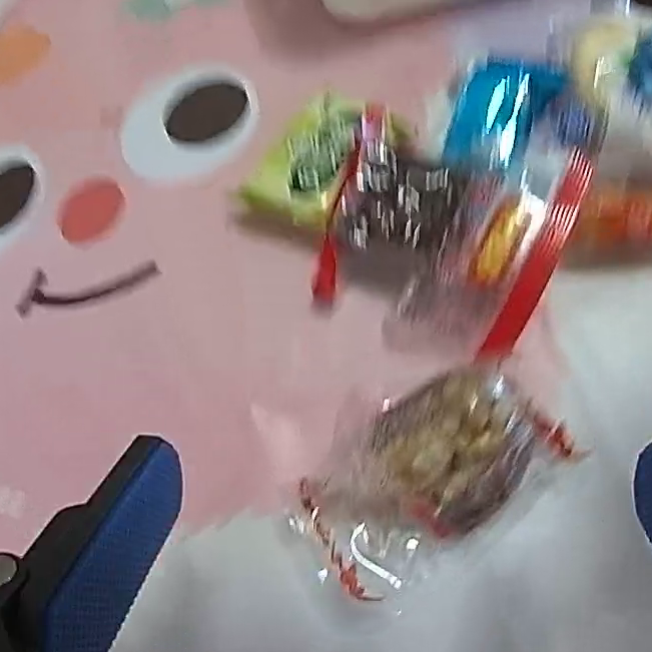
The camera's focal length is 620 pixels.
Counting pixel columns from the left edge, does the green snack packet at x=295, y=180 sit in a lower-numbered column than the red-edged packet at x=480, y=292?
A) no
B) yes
B
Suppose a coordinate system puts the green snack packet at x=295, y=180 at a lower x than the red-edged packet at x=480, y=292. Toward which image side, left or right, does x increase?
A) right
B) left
A
